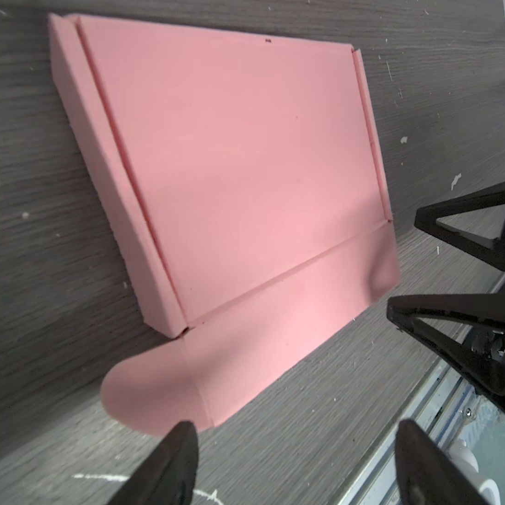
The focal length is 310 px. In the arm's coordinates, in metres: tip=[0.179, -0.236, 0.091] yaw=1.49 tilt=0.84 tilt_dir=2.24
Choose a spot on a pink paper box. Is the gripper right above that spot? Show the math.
Pink paper box: at (224, 129)
Spot straight below the gripper: (226, 403)
Offset right in the picture ≈ -0.004 m
Offset up in the picture ≈ 0.104 m
Picture right, in the arm's axes = (cos(yaw), sin(yaw)) = (cos(1.49), sin(1.49)) = (0.081, 0.997)
Picture up, in the arm's axes = (-sin(yaw), cos(yaw)) = (-0.997, 0.081)
Move = offset right × picture right + offset up × picture up = -0.004 × (0.081, 0.997) + 0.104 × (-0.997, 0.081) = (-0.104, 0.004) m
Target = tip + move = (0.179, -0.236) + (-0.104, 0.004) = (0.075, -0.232) m
Distance to move = √((-0.104)² + 0.004²) = 0.104 m
Lined up (within 0.02 m)? 0.104 ≥ 0.02, so no
